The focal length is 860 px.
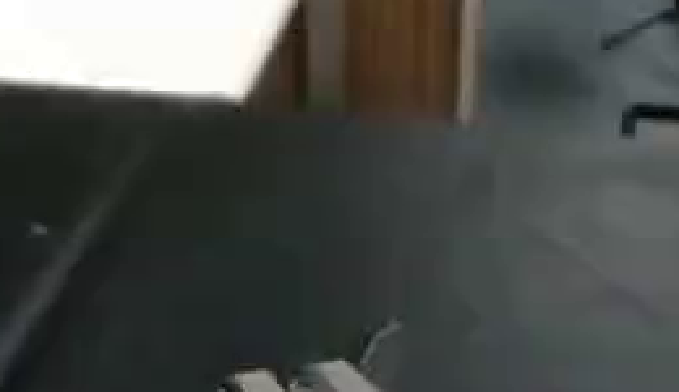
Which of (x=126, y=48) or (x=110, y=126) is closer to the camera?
(x=110, y=126)

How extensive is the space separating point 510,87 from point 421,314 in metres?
1.963

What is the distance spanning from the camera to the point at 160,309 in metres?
0.352

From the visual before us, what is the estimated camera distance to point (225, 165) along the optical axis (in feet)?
1.405

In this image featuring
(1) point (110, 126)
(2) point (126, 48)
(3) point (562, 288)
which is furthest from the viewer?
(2) point (126, 48)

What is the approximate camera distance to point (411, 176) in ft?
1.374

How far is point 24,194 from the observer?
16.22 inches

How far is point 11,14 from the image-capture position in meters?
0.585

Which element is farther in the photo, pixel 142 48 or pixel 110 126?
pixel 142 48

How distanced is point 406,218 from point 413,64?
64.7 cm

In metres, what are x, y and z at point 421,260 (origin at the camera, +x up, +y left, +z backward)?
(-0.027, -0.036, -0.369)

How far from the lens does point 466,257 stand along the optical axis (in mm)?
370

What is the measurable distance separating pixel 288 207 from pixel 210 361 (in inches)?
3.63

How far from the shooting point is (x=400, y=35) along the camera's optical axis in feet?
3.337

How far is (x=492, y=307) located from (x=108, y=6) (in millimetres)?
367

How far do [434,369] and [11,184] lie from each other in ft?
0.704

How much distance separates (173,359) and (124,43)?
27.6cm

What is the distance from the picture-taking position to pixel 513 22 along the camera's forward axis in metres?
2.552

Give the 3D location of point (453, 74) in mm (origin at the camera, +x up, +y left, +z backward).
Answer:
(137, -129, -960)

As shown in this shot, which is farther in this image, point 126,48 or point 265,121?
point 126,48

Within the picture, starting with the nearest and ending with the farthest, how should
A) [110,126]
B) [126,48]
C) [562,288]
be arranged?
[562,288], [110,126], [126,48]

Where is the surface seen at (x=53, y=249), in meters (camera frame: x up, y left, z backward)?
(-0.020, 0.112, -0.382)

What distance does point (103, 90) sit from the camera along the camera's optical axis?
0.485 meters
